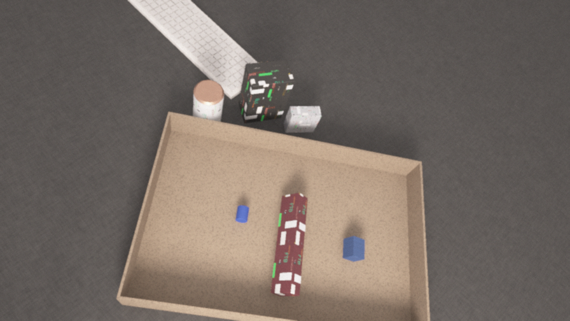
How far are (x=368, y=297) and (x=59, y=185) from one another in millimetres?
699

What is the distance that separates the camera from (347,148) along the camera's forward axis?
0.99m

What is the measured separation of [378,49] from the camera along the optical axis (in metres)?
1.25

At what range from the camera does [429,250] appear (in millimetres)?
1001

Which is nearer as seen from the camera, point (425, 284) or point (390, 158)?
point (425, 284)

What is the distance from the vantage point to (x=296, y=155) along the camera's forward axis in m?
1.04

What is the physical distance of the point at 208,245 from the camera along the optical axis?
35.36 inches

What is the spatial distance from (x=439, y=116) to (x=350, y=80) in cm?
27.2

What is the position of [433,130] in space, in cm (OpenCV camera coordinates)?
(40.7, -8.1, 116.3)

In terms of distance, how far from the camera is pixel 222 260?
891mm

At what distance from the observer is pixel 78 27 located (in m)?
1.08

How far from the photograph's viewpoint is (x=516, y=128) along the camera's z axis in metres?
1.23

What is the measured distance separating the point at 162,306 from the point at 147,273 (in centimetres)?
9.4

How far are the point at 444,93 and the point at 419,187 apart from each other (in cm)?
38.3

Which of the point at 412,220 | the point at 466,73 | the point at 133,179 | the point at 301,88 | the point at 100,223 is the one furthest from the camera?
the point at 466,73

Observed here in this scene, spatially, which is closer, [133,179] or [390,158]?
[133,179]

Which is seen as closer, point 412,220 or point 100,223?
point 100,223

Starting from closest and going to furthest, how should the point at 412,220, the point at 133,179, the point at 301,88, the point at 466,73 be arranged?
the point at 133,179, the point at 412,220, the point at 301,88, the point at 466,73

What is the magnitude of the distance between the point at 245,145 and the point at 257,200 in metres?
0.14

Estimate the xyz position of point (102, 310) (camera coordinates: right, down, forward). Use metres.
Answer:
(-0.346, 0.284, 0.807)

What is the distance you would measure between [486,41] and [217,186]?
3.294ft

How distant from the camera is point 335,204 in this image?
100.0 centimetres

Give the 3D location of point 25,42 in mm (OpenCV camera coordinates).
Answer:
(-626, -283, 1026)
